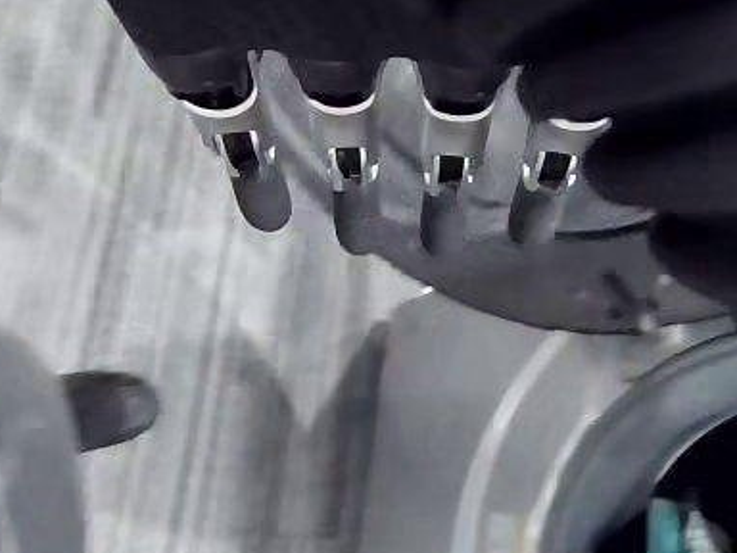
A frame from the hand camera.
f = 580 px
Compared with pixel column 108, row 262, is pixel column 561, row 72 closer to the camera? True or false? true
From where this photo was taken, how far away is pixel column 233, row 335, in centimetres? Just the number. 61.5
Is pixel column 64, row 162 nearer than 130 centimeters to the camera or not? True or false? true
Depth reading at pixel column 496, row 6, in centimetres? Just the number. 6.2
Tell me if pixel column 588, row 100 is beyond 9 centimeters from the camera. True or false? false
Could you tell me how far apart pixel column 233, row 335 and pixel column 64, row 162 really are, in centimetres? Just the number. 21.1
